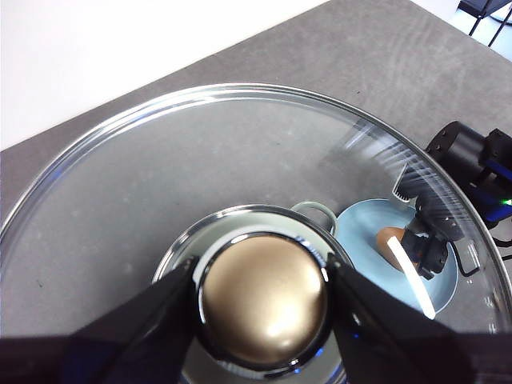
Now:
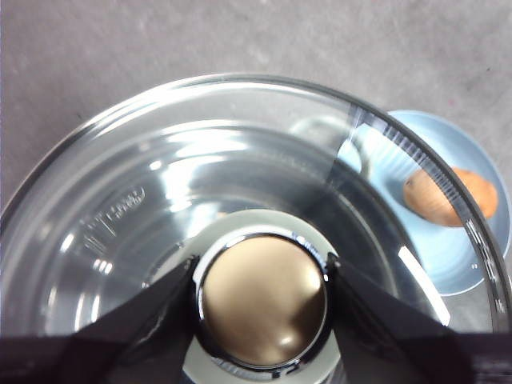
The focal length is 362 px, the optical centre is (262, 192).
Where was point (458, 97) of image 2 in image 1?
hidden
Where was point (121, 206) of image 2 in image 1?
hidden
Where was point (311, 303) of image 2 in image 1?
moved
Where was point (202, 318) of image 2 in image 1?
moved
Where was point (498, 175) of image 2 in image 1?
hidden
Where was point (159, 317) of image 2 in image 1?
on the gripper
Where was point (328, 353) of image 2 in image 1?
moved
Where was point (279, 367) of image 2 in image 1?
moved
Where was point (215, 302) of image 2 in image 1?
moved
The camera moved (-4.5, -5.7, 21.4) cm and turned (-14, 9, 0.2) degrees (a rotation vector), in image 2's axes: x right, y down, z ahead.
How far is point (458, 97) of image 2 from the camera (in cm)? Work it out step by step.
In image 1: hidden, so can't triangulate
Depth ≈ 45.6 cm
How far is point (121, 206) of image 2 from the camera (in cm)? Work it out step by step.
In image 1: hidden, so can't triangulate
Depth ≈ 17.3 cm
